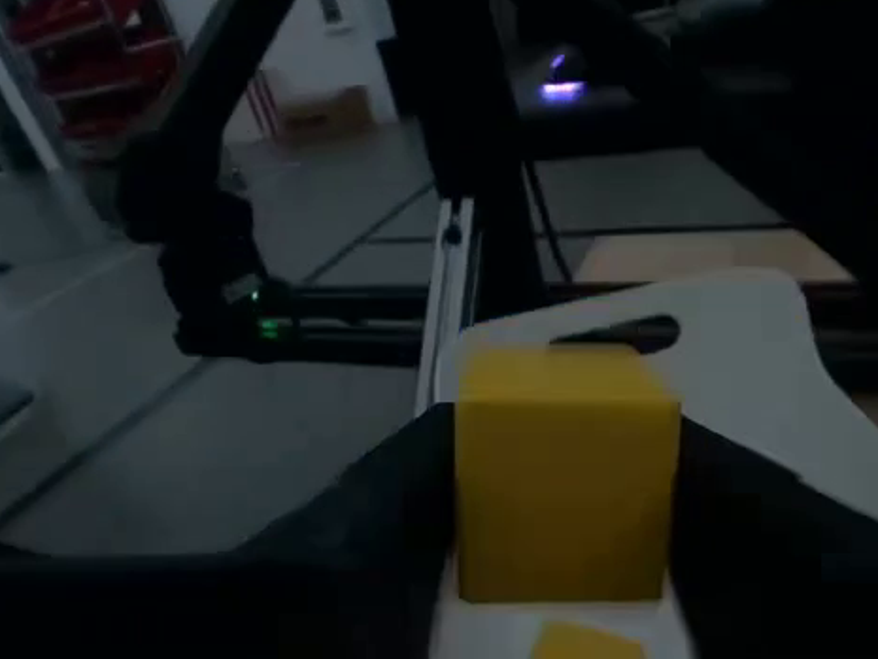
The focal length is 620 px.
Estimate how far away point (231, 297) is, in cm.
44.9
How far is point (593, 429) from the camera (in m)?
0.082
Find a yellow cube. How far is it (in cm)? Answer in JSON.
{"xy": [567, 410], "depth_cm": 8.2}
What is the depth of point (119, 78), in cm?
377.8
